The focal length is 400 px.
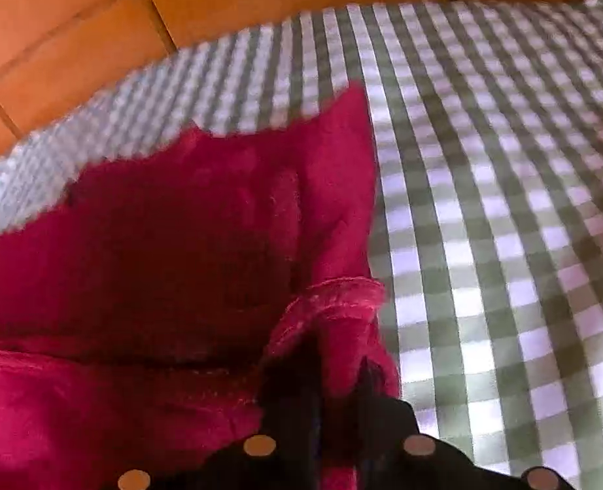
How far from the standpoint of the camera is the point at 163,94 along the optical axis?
46.3cm

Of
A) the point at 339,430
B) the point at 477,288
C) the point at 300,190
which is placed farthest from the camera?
the point at 300,190

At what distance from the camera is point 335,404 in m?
0.098

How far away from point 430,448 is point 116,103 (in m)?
0.586

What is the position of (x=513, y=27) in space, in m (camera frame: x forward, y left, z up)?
(0.353, -0.225, 0.244)

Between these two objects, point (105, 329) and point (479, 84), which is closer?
point (105, 329)

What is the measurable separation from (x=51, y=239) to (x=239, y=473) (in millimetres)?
325

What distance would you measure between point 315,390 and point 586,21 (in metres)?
0.517

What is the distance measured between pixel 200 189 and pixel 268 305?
4.61 inches

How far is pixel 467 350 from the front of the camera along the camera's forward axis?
0.580ft

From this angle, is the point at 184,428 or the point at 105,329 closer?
the point at 184,428

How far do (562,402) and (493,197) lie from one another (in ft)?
0.430

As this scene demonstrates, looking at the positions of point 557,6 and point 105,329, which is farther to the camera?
point 557,6

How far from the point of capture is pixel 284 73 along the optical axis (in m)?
0.397

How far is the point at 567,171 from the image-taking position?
225 mm

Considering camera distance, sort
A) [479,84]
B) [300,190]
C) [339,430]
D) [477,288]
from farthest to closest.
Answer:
[479,84]
[300,190]
[477,288]
[339,430]

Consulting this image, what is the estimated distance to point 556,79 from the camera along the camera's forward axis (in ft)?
0.950

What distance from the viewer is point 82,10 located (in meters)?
0.479

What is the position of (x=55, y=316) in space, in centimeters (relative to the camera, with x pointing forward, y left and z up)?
(25.2, 18.0, -4.9)

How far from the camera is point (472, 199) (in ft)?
0.756

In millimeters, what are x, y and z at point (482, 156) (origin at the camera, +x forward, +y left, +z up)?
(249, -121, 62)

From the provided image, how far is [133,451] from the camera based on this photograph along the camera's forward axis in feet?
0.579

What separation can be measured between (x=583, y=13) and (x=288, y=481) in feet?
1.851
